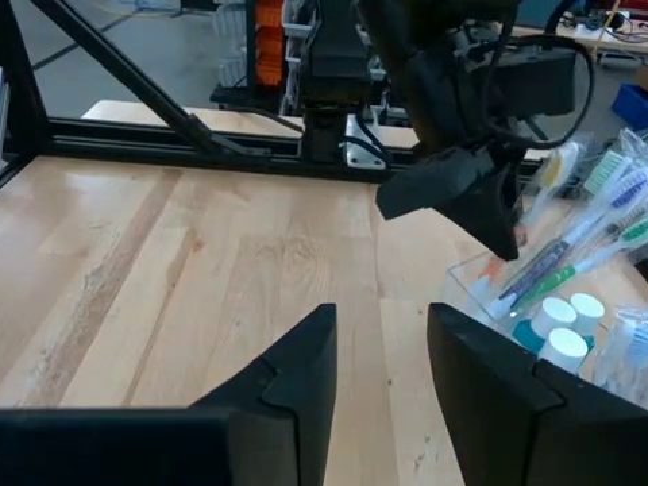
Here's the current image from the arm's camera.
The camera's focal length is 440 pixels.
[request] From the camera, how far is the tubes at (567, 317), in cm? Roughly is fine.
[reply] 28 cm
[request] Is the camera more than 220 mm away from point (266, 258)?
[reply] Yes
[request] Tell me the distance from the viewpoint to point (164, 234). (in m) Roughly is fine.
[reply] 0.46 m
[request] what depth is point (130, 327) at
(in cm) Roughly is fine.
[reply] 36 cm
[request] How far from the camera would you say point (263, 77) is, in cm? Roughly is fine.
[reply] 250 cm
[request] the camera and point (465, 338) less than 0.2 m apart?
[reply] Yes
